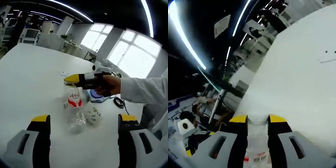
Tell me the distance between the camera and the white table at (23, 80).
I'd say 24.4 cm.
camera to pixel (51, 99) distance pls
It's roughly 26.6 cm from the lens.
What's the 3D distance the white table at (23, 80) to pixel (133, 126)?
I'd say 38.3 cm.
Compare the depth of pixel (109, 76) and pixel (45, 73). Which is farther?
Pixel (45, 73) is the farther one.
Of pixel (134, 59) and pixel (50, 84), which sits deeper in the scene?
Pixel (134, 59), by depth.
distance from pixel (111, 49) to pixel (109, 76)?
Roughly 298.4 cm.
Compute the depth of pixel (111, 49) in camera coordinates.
Looks like 267.8 cm.
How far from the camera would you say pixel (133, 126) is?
Roughly 6.6 cm from the viewpoint.
